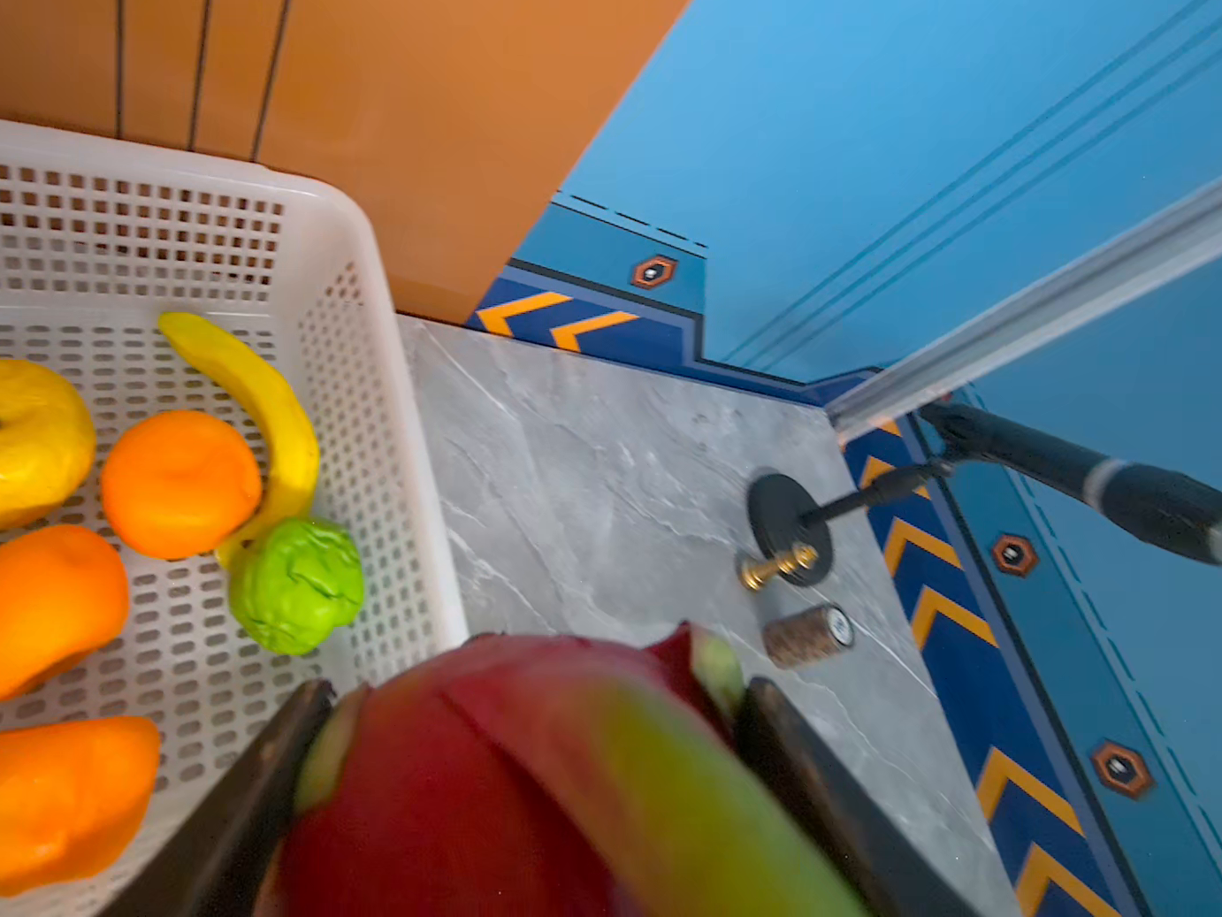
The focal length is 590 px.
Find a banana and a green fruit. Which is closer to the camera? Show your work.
Banana: pixel (202, 344), depth ≈ 37.8 cm
Green fruit: pixel (297, 579), depth ≈ 30.8 cm
Comparison: 30.8 < 37.8
Answer: green fruit
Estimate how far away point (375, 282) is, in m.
0.379
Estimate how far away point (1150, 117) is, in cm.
48.1
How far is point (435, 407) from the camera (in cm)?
48.9
